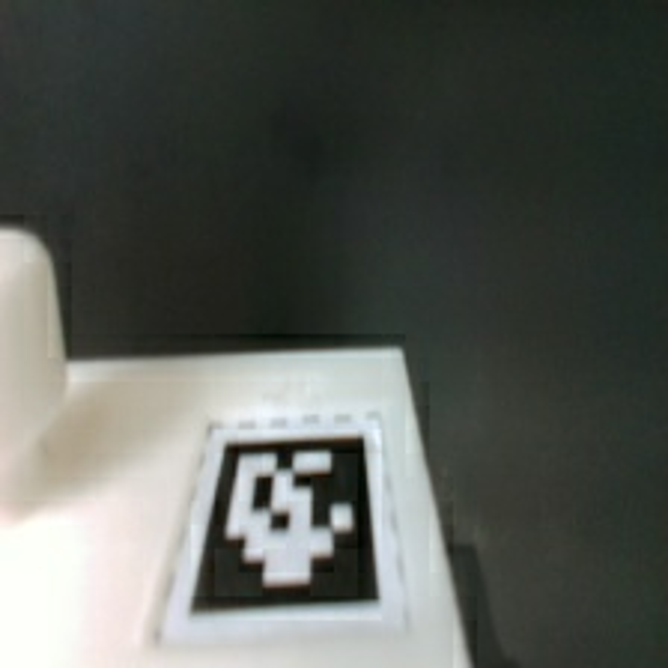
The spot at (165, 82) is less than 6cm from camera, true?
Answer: No.
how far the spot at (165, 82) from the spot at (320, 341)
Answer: Somewhere around 5.6cm.
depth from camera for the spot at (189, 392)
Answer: Maybe 10.6cm.
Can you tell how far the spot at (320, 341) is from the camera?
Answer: It's about 13.5cm away.
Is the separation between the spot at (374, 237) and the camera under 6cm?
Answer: No.
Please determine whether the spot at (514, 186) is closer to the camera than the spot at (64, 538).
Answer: No.
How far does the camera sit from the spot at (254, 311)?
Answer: 13.3cm or so.
